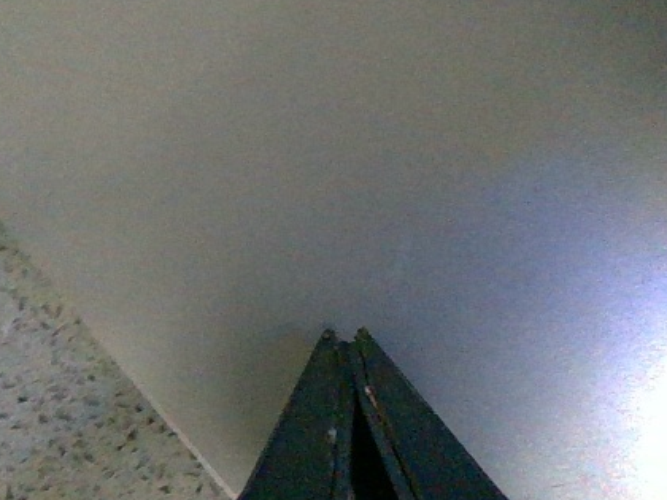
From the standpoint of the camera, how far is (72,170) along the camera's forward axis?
12.2 cm

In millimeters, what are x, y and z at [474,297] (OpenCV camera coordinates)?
(23, 8, 107)

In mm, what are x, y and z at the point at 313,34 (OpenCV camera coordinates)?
(-4, -41, 118)

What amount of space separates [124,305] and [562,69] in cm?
8.9

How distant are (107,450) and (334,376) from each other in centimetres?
6.0

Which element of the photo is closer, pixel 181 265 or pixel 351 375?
pixel 351 375

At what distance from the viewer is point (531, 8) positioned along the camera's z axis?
11.4cm

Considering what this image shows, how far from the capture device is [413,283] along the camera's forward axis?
10.8 cm

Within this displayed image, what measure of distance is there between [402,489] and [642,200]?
2.55 inches

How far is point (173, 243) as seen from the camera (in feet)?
0.381

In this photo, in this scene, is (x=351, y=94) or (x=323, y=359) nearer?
(x=323, y=359)

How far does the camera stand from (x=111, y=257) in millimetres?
118

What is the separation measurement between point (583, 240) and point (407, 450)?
0.051 meters

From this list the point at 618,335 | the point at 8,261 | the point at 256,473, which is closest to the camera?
the point at 256,473

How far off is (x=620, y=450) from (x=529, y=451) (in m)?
0.013

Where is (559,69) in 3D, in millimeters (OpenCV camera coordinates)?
(39, -31, 111)

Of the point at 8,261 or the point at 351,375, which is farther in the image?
the point at 8,261

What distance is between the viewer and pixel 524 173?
0.358 feet

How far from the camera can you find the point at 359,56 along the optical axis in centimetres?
11.6

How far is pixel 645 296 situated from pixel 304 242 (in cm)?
5.5

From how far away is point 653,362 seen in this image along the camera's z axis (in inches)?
4.05

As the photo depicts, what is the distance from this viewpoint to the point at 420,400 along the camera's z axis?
83 mm

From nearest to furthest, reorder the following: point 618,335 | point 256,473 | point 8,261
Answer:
point 256,473 < point 618,335 < point 8,261
